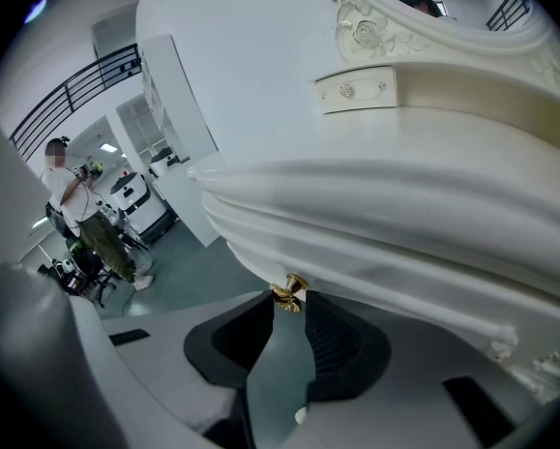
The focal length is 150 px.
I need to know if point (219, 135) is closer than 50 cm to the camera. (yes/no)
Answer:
No.
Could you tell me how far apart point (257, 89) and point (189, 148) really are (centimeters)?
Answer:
82.1
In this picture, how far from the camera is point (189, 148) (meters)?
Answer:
1.001
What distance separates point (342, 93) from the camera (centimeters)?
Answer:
20.8
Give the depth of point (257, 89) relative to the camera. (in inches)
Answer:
19.2
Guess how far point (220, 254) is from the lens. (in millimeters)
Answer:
1226
